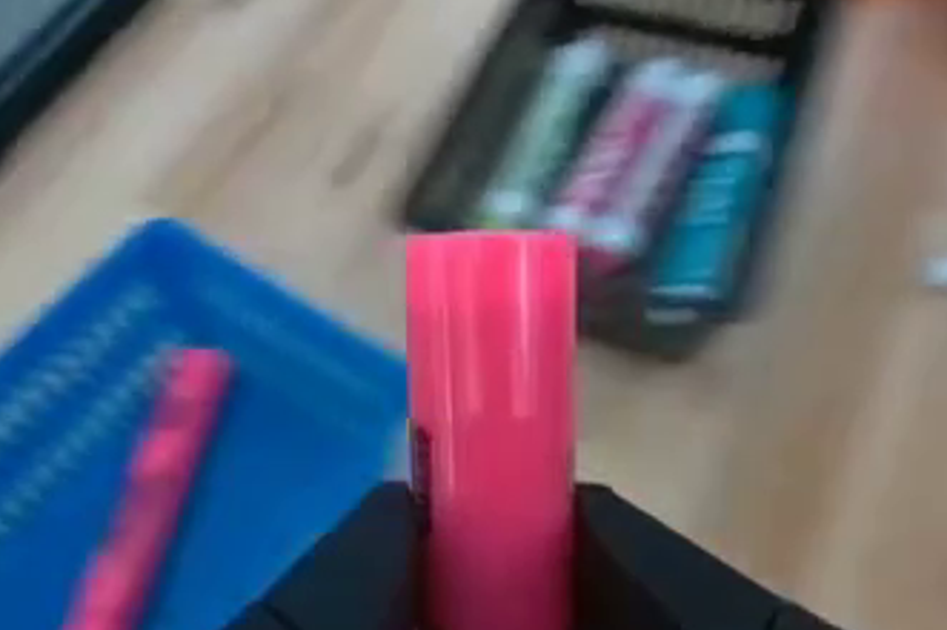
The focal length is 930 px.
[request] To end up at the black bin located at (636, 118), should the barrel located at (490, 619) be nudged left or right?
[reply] right
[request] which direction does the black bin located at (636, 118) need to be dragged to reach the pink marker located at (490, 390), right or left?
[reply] left
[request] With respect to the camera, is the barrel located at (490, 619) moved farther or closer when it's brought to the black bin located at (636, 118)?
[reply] farther
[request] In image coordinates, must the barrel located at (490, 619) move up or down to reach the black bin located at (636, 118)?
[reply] up
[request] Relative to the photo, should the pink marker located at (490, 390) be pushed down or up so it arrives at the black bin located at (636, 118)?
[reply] up
